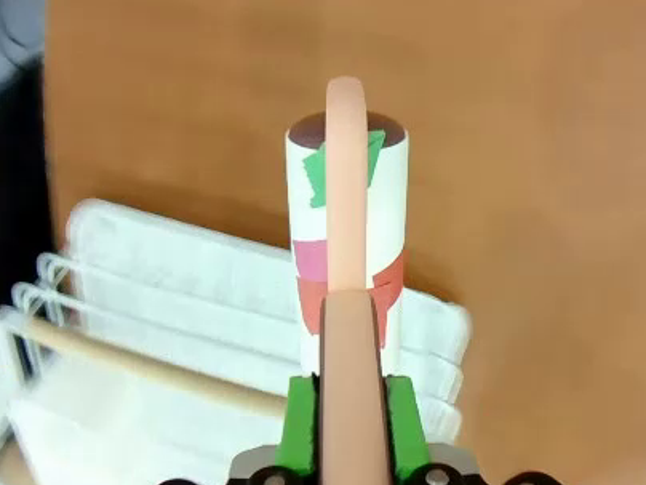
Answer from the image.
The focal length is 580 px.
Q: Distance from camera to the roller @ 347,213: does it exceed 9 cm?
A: Yes.
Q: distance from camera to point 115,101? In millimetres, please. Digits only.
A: 408
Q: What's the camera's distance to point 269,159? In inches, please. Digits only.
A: 16.0
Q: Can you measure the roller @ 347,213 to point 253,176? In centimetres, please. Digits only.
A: 26.7
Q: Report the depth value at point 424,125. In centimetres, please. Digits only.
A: 36.7
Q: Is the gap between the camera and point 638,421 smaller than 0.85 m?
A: Yes.
